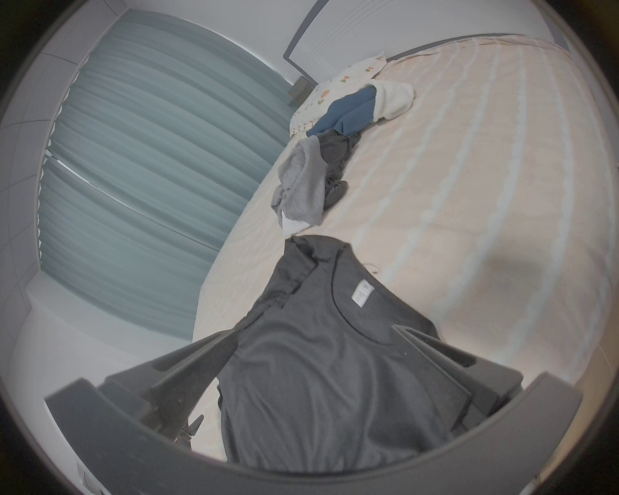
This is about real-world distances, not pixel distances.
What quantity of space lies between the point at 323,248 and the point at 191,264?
1.760 meters

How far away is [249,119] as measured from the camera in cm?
115.9

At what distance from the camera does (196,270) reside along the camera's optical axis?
156.6 cm

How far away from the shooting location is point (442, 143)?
192 mm

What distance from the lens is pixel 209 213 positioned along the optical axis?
1387mm

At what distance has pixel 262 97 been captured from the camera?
1.109 metres

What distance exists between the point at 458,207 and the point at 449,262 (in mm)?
69

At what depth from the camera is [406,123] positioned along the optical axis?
0.270 meters

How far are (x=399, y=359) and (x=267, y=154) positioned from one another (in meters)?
1.619

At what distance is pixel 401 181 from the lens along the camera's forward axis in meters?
0.234

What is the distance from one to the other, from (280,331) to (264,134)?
1.553 meters

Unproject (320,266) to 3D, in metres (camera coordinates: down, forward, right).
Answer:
(0.032, 0.288, 0.021)

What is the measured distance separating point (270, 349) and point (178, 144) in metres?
1.616

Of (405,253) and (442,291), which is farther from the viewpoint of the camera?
(405,253)

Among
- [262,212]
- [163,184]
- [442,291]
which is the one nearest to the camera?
[442,291]

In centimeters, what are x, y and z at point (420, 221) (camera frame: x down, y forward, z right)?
(-3.4, 18.8, 14.3)

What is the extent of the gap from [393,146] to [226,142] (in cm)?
142.2

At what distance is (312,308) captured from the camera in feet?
0.854

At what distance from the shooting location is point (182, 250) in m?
1.417

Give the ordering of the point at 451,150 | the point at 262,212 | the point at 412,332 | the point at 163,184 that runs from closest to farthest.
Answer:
the point at 412,332 < the point at 451,150 < the point at 262,212 < the point at 163,184

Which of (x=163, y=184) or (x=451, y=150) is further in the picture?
(x=163, y=184)

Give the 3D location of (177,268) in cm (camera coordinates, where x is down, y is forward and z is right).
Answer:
(21.4, 147.0, -138.9)

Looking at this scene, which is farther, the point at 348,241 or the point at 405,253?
the point at 348,241
